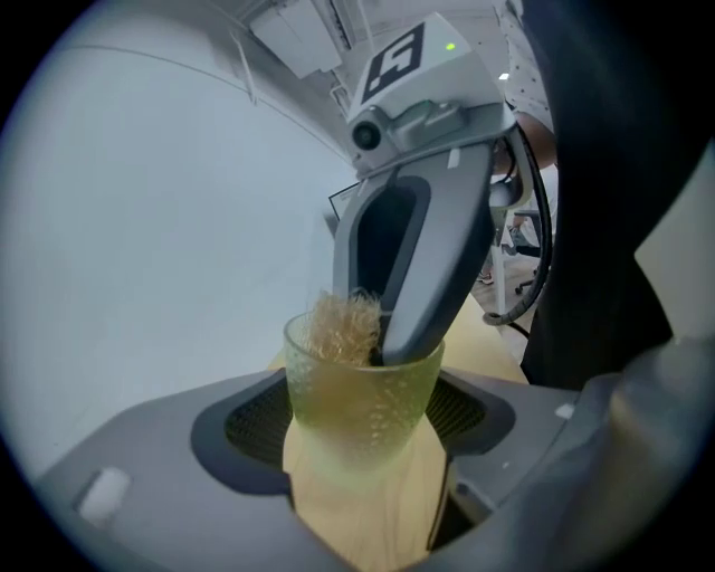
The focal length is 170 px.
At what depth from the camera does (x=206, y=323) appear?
36.0cm

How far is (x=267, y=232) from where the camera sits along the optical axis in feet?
2.173

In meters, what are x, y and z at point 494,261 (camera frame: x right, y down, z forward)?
(0.941, -0.155, 0.958)

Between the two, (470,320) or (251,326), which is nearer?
(470,320)

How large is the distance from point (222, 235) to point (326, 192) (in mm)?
1179

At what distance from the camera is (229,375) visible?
0.373 metres

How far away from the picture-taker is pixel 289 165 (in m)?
0.950

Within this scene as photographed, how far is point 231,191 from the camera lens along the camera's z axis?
0.517 meters

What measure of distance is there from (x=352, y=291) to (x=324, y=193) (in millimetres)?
1511

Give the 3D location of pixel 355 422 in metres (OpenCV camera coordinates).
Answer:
(0.000, 0.044, 0.045)

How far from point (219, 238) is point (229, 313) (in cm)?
24.9

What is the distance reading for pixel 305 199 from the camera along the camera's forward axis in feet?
3.385

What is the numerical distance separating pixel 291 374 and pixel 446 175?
0.102m

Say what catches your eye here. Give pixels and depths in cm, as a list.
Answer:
- translucent yellow-green cup (360, 409): 4.3 cm

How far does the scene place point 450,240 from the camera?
0.187ft

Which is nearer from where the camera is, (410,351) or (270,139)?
(410,351)

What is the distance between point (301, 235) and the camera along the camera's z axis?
88.4 cm

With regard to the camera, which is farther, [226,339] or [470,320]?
[226,339]
